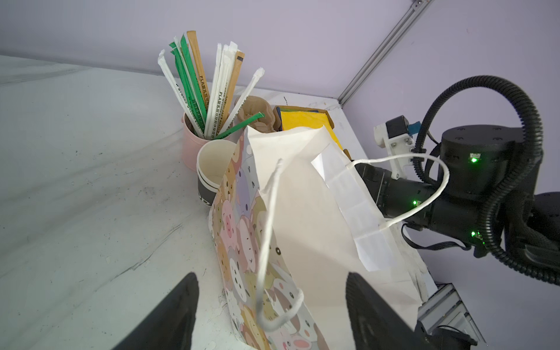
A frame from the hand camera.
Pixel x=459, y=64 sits 0.560m from the camera.
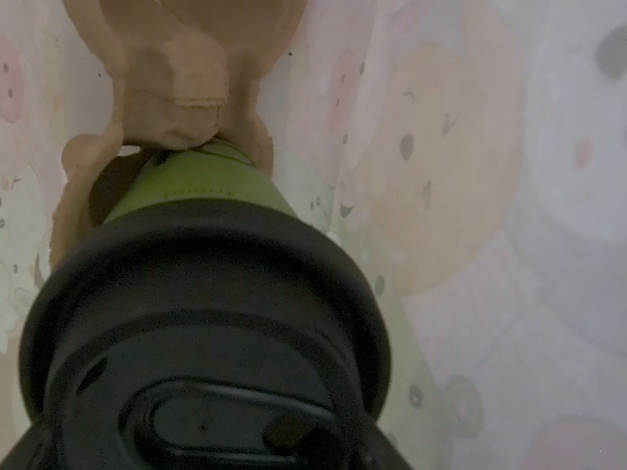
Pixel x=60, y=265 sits 0.070m from the camera.
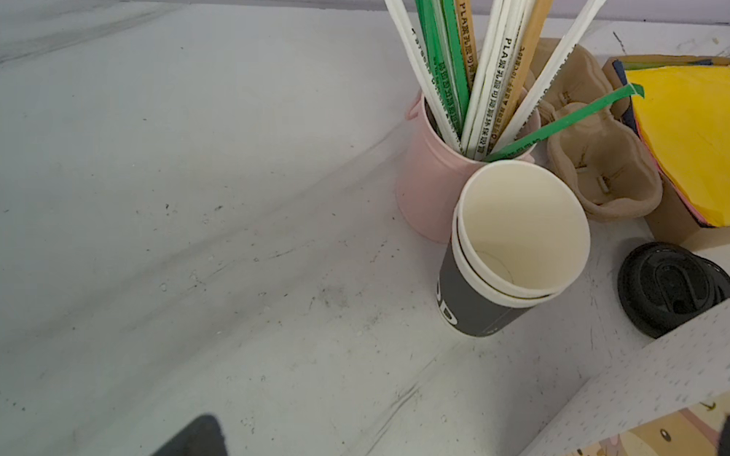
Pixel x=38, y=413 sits 0.354m from the camera.
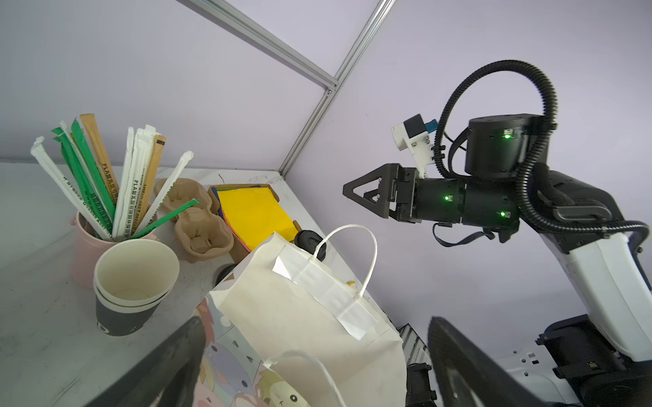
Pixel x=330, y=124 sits 0.876m from the camera.
